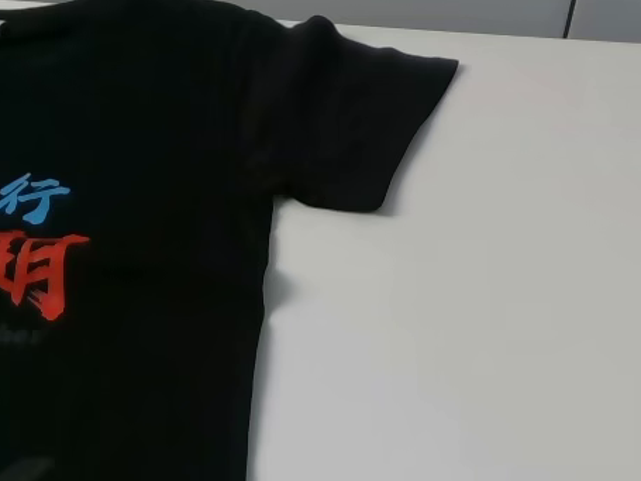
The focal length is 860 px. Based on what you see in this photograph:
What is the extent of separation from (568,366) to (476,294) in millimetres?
64

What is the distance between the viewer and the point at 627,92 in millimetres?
597

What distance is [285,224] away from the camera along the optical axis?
507 mm

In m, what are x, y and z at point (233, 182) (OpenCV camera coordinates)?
(-0.053, -0.035, 0.531)

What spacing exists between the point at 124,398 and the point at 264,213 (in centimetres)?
14.3

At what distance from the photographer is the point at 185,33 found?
0.627 meters

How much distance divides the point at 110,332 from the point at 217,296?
0.057m

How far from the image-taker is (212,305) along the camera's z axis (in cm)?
46.3

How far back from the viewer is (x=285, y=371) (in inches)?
17.21

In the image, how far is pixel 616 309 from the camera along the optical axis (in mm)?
466

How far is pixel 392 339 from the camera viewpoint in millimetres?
451

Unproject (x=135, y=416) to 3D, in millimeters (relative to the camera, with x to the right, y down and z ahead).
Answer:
(-88, 84, 416)

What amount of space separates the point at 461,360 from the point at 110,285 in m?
0.192

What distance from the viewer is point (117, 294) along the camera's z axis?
0.468 m

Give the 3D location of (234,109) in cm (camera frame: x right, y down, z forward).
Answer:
(-5.7, -8.7, 58.0)

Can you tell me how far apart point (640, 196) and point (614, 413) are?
6.40 inches

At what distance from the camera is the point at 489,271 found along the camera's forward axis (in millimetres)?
484

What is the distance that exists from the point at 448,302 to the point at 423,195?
8.4 centimetres

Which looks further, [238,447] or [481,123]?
[481,123]

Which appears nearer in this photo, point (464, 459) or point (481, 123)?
point (464, 459)

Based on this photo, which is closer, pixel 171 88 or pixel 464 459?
pixel 464 459
